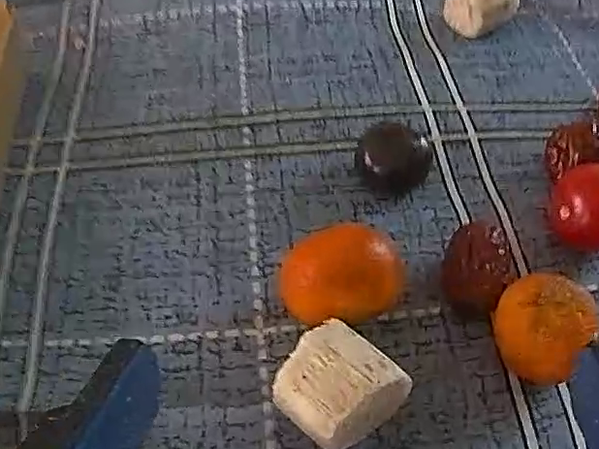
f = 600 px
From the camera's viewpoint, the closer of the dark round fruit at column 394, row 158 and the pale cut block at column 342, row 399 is the pale cut block.
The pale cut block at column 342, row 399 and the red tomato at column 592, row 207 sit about 10 centimeters from each other.
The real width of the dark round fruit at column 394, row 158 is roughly 3 centimeters.
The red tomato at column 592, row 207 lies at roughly 18 centimeters from the camera.
